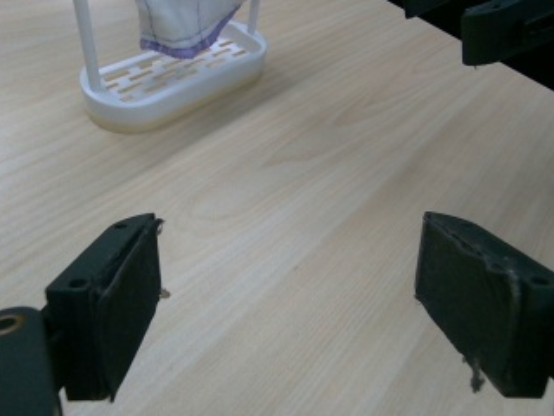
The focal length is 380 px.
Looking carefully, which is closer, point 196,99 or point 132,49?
point 196,99

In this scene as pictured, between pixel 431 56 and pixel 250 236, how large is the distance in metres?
0.34

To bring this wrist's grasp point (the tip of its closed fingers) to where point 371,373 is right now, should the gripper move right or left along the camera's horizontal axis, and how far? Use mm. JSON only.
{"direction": "right", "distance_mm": 46}

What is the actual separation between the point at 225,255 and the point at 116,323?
0.522 feet

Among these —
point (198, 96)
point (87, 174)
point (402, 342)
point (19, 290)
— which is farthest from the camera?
point (198, 96)

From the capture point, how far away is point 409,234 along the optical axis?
0.876 feet

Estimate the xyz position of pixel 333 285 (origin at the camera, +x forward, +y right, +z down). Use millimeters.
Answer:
(230, 34, 47)

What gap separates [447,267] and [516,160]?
1.055ft

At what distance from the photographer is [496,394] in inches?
8.28

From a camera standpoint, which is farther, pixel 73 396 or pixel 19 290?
pixel 19 290

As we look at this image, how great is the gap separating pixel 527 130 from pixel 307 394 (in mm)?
346

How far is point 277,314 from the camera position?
0.21 m

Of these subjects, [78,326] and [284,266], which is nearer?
[78,326]

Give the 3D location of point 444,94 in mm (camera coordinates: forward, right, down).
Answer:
(391, 170, -116)

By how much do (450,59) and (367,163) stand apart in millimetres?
233

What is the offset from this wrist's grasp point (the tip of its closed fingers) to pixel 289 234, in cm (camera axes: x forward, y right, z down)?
(13.1, 0.4, 1.0)

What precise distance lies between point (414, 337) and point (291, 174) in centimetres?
13.4

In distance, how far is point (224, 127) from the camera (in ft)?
0.96

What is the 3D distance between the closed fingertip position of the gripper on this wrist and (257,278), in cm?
11.4

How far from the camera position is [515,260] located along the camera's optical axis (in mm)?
73

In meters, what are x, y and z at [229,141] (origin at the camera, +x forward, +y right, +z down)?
(0.285, -0.037, -0.051)

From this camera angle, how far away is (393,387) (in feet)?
0.66

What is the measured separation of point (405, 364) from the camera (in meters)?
0.21

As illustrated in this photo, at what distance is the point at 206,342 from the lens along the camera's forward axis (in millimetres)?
193

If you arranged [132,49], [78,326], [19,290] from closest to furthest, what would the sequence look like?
[78,326] → [19,290] → [132,49]

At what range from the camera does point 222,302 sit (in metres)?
0.21

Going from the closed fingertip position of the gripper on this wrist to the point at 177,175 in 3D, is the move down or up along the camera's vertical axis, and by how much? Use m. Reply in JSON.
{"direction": "up", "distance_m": 0.030}
